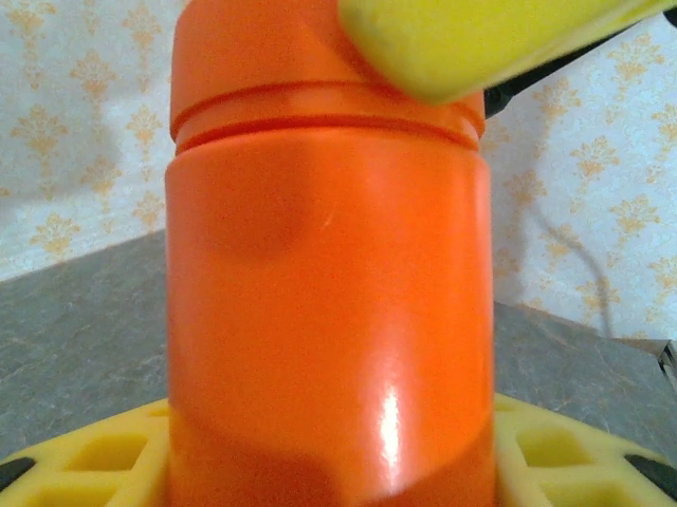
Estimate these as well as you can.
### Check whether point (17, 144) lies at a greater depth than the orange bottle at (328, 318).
yep

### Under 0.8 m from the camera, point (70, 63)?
yep

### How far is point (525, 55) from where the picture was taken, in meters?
0.039 m

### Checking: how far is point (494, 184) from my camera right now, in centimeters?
61.8 cm

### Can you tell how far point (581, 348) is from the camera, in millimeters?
524 mm

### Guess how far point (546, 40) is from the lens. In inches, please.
1.5 in

